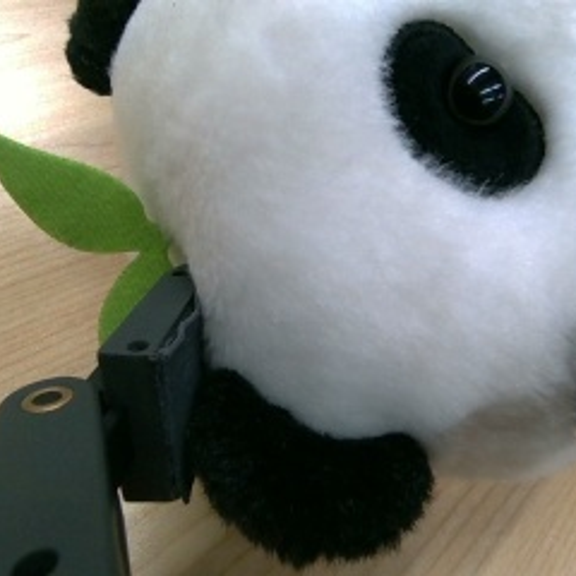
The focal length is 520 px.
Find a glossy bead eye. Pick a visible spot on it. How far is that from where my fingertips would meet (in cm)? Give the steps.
Where the fingertips would meet: pixel (380, 297), depth: about 11.2 cm
Glossy bead eye: pixel (481, 94), depth: about 8.7 cm
Forward = object depth - fingertip depth = 8.7 - 11.2 = -2.5 cm
Right of the fingertips: about 1.5 cm
Down from the fingertips: about -3.4 cm
Straight-line distance = sqrt(forward^2 + right^2 + down^2) = sqrt((-2.5)^2 + 1.5^2 + (-3.4)^2) = 4.5 cm
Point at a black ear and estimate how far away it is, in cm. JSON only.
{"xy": [320, 498], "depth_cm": 8.6}
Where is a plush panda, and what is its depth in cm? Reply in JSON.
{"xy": [414, 162], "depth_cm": 8.4}
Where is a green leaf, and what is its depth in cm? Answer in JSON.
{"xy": [73, 198], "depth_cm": 9.7}
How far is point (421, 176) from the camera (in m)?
0.084
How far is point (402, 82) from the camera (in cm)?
8.5
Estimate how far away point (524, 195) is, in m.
0.088
